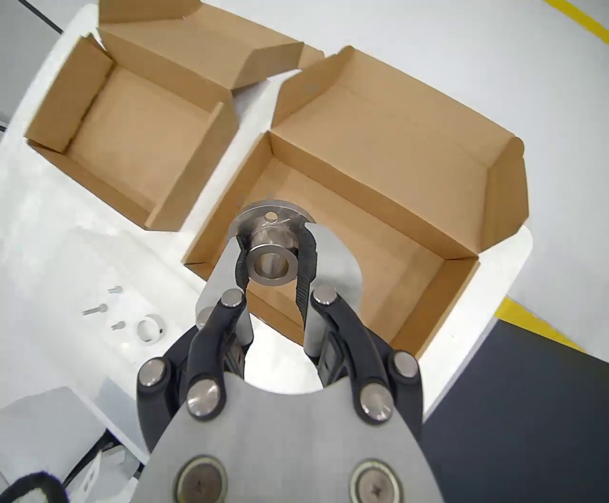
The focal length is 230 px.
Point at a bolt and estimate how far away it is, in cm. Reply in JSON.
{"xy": [375, 397], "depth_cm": 5.7}
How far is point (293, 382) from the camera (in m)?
0.358
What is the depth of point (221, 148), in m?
0.354
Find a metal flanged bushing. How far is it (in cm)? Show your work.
Position in the image: (267, 226)
Edges: (253, 280), (280, 200)
Size in the image = √((280 - 253)² + (280 - 200)²) = 84 px
Actual size ≈ 5.0 cm
Depth = focal length × actual size / size in the image = 230 × 5.0 / 84 = 13.7 cm
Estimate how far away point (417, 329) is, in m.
0.298
